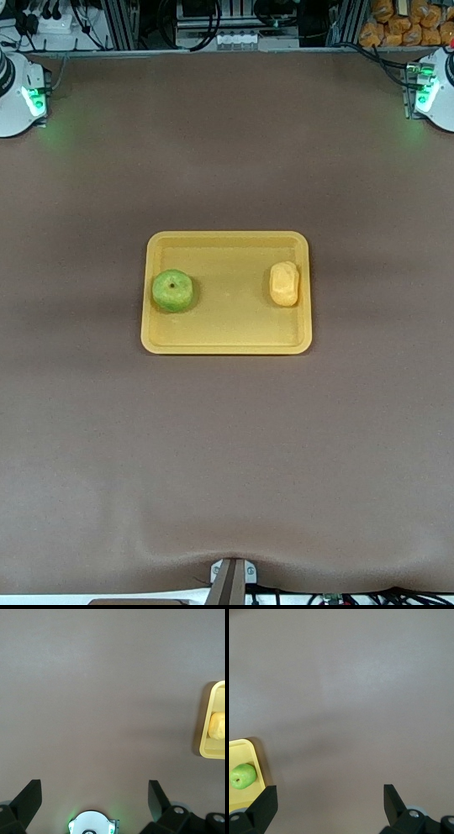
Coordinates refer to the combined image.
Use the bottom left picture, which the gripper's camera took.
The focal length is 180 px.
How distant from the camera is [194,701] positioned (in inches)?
23.07

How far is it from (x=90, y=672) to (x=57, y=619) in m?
0.181

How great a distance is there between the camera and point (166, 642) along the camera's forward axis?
544 millimetres

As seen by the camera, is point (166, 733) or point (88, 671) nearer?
point (88, 671)

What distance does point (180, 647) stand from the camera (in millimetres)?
547

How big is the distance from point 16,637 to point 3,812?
58.9 cm

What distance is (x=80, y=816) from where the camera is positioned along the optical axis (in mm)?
687

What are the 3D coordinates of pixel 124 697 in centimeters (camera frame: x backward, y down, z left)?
(-58.6, -7.7, -3.6)

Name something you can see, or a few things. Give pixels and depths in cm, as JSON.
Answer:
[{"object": "potato", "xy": [220, 725], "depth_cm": 55.8}]

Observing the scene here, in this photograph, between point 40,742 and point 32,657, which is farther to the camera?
point 40,742

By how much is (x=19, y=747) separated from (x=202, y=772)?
0.654m

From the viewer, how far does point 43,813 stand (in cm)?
69.4

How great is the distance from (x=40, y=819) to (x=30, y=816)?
0.694 m

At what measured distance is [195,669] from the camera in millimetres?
563

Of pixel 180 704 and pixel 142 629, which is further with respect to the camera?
pixel 180 704

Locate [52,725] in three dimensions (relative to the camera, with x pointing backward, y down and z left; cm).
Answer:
(-61.0, 1.4, 20.3)

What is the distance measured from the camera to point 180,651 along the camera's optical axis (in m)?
0.550

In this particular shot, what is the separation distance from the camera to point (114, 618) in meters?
0.530
